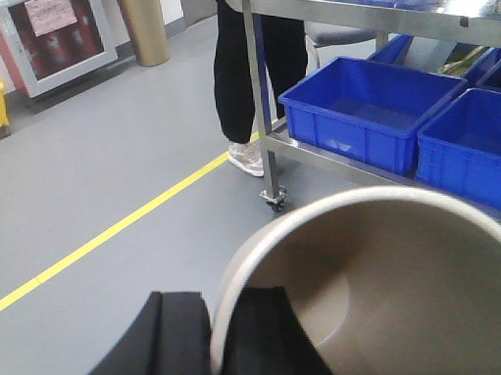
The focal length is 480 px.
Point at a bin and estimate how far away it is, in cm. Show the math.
Position in the image: (140, 6)
Opposite edges: (127, 29), (163, 21)
Span in pixels = √((163 - 127)² + (29 - 21)²) = 37 px
Real span ≈ 24.8 cm
Depth = focal length × real span / span in pixels = 480 × 24.8 / 37 = 321.7 cm
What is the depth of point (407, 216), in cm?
12.3
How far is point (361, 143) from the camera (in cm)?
142.7
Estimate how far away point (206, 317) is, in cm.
10.1
